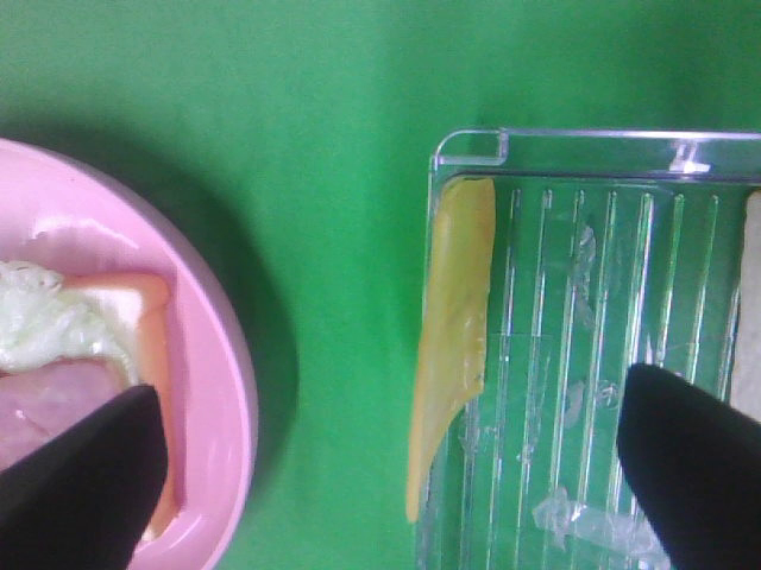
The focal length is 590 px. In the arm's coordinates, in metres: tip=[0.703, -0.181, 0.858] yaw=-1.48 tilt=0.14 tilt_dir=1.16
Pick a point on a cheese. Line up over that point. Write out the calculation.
Cheese: pixel (452, 321)
Spot straight below the gripper: (411, 258)
Offset right in the image ≈ 0.015 m
Offset up in the image ≈ -0.007 m
Image right, in the arm's axes = (cos(yaw), sin(yaw)) = (cos(-1.48), sin(-1.48)) = (0.091, -0.996)
Image up, in the arm's axes = (-sin(yaw), cos(yaw)) = (0.996, 0.091)
Move = offset right × image right + offset up × image up = 0.015 × (0.091, -0.996) + (-0.007) × (0.996, 0.091) = (-0.006, -0.016) m
Target = tip + move = (0.703, -0.181) + (-0.006, -0.016) = (0.697, -0.197) m
Distance to move = √((-0.006)² + (-0.016)²) = 0.017 m
Lined up before moving (within 0.02 m)? 0.017 < 0.02, so yes
